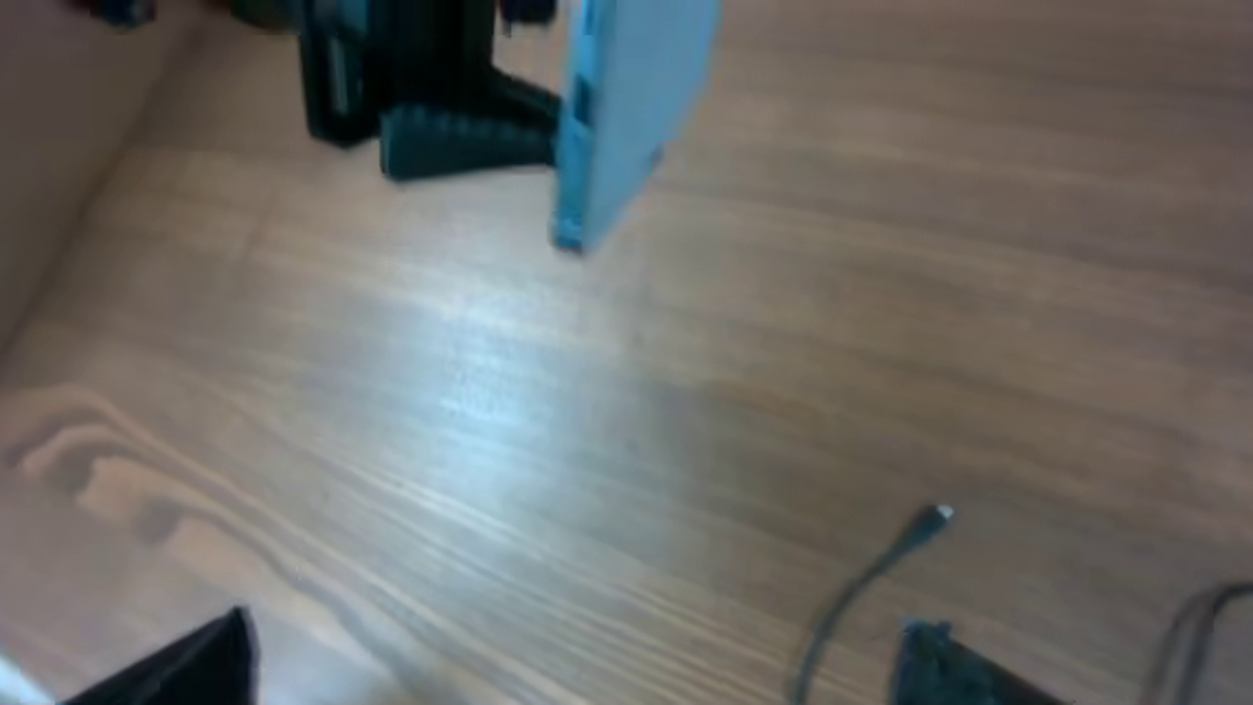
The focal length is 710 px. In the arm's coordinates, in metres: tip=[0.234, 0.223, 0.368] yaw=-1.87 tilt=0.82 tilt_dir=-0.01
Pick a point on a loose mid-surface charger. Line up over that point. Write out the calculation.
Loose mid-surface charger: pixel (938, 519)
Going straight down, the gripper lands at: (755, 653)
Gap right in the image ≈ 0.113 m
Gap up in the image ≈ 0.077 m
Image right, in the arm's axes = (cos(yaw), sin(yaw)) = (cos(-1.87), sin(-1.87)) = (-0.295, -0.956)
Image up, in the arm's axes = (-sin(yaw), cos(yaw)) = (0.956, -0.295)
Move = gap right × image right + gap up × image up = 0.113 × (-0.295, -0.956) + 0.077 × (0.956, -0.295) = (0.040, -0.131) m
New position = tip + move = (0.234, 0.223) + (0.040, -0.131) = (0.274, 0.092) m
Distance to move = √(0.040² + (-0.131)²) = 0.137 m
Already lined up (within 0.02 m)? 0.137 ≥ 0.02, so no
